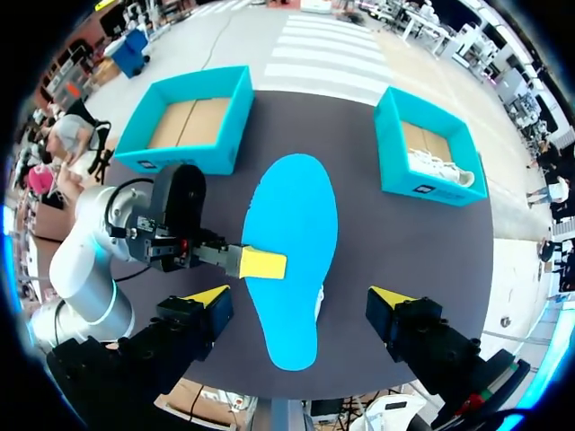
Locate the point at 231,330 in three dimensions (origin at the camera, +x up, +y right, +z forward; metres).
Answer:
(-0.282, -0.176, 0.404)

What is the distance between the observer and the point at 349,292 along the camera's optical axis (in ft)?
1.450

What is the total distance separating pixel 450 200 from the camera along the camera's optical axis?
467mm

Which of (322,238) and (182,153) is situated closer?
(322,238)

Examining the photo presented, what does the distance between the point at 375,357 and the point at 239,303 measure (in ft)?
1.375

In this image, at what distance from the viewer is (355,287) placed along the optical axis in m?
0.445

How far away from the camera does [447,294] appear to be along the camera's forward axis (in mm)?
457

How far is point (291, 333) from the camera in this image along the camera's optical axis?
7.07 inches

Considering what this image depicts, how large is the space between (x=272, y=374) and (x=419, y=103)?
3.032 feet

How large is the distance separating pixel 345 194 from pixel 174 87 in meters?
0.665

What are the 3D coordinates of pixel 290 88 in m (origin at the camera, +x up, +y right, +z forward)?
(1.256, -0.090, 1.474)

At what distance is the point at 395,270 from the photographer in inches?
18.08

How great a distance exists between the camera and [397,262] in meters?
0.463

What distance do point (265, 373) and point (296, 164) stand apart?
522mm

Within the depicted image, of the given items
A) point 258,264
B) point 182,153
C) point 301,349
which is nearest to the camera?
point 258,264

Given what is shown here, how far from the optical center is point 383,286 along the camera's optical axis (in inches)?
17.70

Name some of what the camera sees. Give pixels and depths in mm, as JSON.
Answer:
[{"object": "insole", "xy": [289, 256], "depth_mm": 168}]

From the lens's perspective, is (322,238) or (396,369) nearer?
(322,238)
